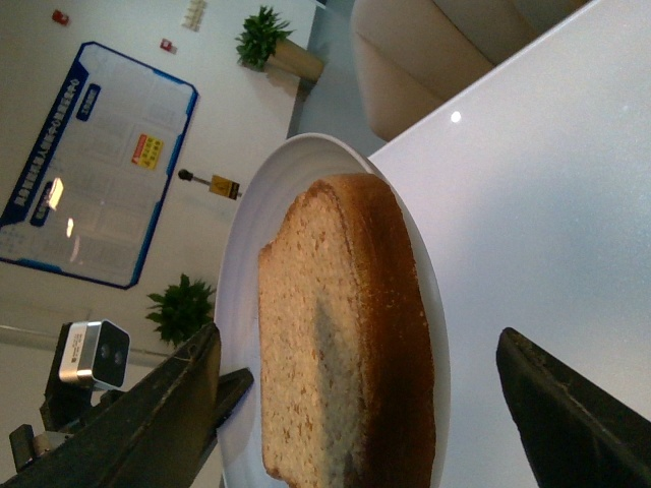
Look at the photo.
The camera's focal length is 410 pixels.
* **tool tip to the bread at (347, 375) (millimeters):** 15
